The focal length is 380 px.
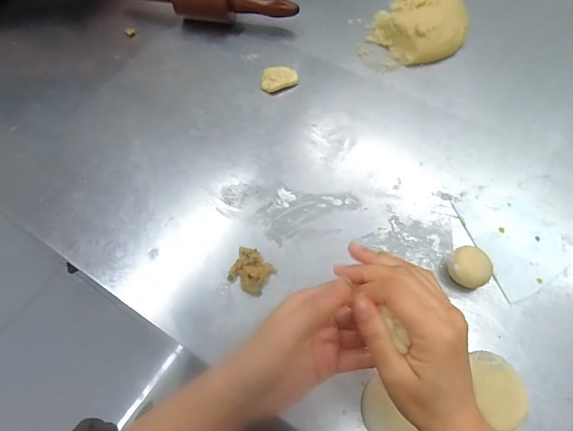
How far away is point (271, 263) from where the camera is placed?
1.425 feet

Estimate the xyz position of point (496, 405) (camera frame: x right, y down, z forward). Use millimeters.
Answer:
(198, 179, 359)

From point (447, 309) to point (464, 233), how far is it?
0.732 feet

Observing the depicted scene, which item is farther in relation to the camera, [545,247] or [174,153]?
[174,153]

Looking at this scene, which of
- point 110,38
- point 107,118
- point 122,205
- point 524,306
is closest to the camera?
point 524,306

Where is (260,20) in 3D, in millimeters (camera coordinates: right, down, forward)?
(-44, -325, 639)

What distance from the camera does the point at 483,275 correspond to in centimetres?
40.5

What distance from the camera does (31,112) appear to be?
0.560 m

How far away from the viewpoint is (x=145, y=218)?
46.8cm

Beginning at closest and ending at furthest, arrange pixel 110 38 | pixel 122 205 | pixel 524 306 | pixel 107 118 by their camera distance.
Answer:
pixel 524 306, pixel 122 205, pixel 107 118, pixel 110 38

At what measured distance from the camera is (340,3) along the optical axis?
649 mm

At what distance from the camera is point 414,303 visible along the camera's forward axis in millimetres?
240

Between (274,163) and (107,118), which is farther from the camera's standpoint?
(107,118)

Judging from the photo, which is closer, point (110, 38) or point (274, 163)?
point (274, 163)

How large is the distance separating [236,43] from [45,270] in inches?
41.24

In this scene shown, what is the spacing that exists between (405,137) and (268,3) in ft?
1.007

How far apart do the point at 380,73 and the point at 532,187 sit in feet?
0.854

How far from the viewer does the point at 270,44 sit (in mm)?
610

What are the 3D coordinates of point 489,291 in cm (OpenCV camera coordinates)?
(22.2, 8.3, 41.8)

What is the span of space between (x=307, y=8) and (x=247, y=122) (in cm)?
25.7

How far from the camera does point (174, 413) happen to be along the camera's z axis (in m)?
0.263

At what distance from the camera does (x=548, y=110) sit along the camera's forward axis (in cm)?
52.0

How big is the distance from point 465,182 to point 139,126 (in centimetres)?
44.1
